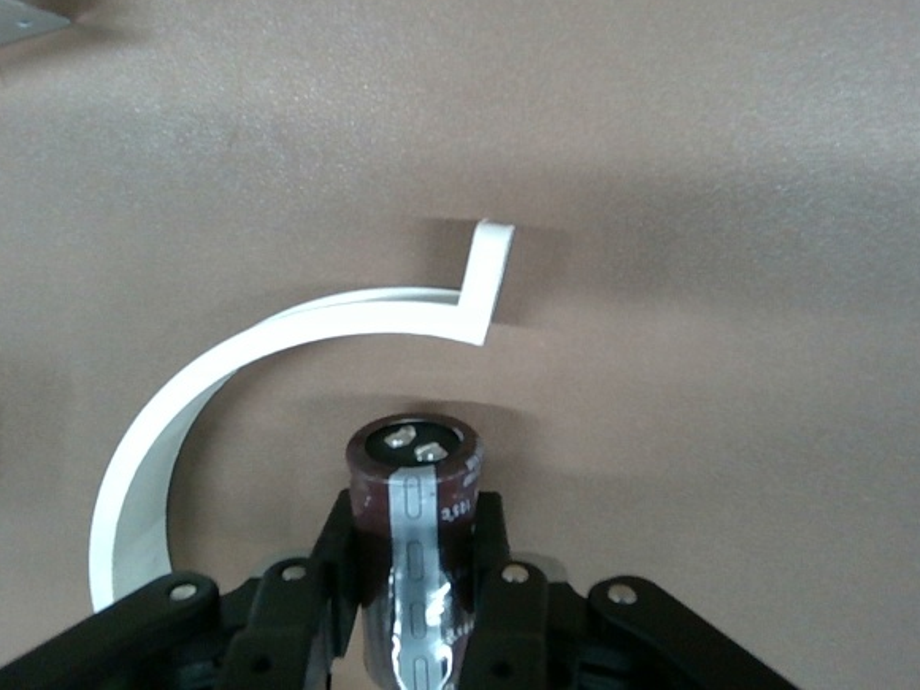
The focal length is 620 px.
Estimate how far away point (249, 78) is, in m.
0.147
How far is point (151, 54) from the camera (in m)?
0.148
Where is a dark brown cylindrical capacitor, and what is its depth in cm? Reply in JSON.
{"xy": [414, 463], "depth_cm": 13.0}
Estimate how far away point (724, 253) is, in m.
0.147
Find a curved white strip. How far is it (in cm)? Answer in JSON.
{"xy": [129, 554], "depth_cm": 16.2}
